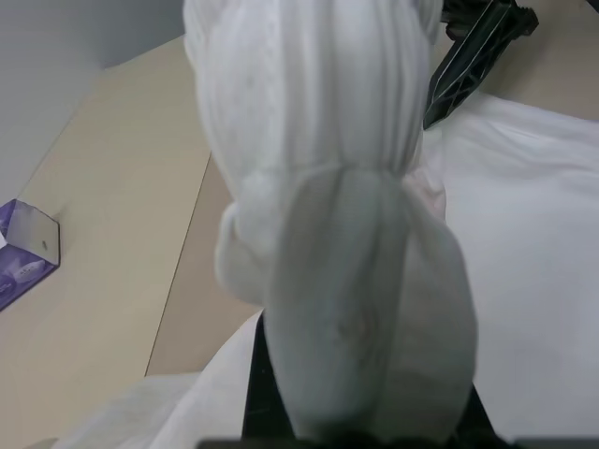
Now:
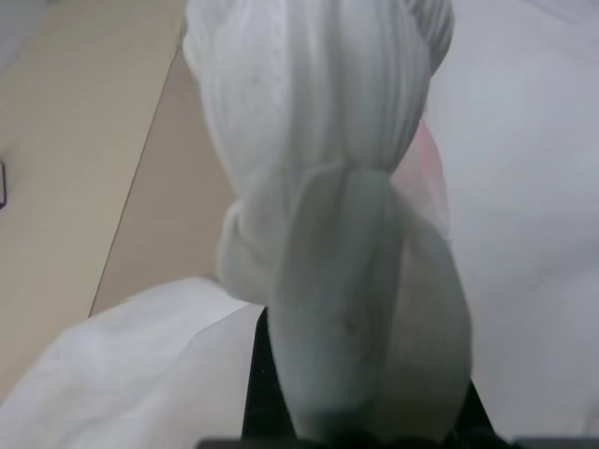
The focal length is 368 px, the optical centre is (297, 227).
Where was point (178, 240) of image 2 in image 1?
[230, 313]
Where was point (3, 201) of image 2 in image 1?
[57, 263]
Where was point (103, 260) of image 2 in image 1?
[156, 328]
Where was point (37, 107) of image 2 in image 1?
[93, 167]
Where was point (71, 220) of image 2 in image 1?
[125, 284]
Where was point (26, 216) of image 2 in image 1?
[82, 277]
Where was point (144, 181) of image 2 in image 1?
[195, 249]
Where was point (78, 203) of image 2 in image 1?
[131, 267]
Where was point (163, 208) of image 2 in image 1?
[214, 277]
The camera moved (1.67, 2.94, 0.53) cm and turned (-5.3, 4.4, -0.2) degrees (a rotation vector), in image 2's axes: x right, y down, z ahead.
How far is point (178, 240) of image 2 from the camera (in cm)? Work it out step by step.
Match in image 1: (230, 313)
Lens distortion: small
Without the rotation = (230, 313) rotated by (5.3, -4.4, 0.2) degrees = (201, 279)
Disparity in y = 279 − 240 = 39 px
Pixels from centre = 279 − 227 = 52 px
Depth = (focal length × move down − pixels from centre × move ahead) / disparity = (368 × 2.94 − 52 × 0.53) / 39 = (1081.92 − 27.56) / 39 = 1054.36 / 39 = 27.0 cm
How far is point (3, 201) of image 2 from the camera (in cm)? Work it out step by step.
Match in image 1: (57, 263)
Lens distortion: too large to triangulate
Estimated depth ≈ 40.1 cm
